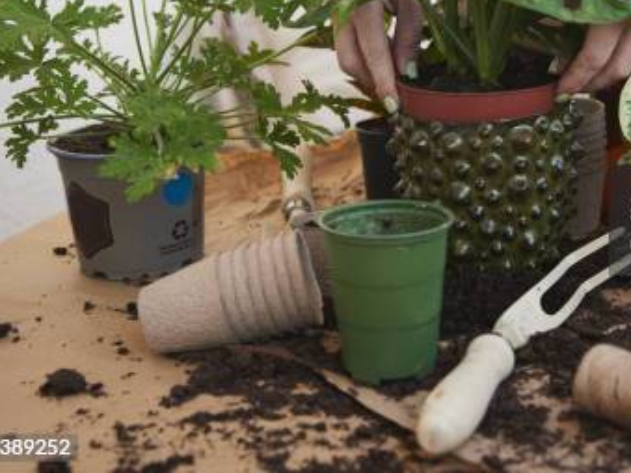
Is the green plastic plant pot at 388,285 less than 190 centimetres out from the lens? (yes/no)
yes

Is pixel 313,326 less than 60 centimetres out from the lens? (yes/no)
no

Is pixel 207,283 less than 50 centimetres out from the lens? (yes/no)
no

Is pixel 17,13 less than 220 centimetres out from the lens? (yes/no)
yes

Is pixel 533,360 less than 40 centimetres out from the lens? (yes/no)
no

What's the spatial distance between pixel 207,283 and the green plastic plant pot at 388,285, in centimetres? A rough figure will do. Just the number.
15

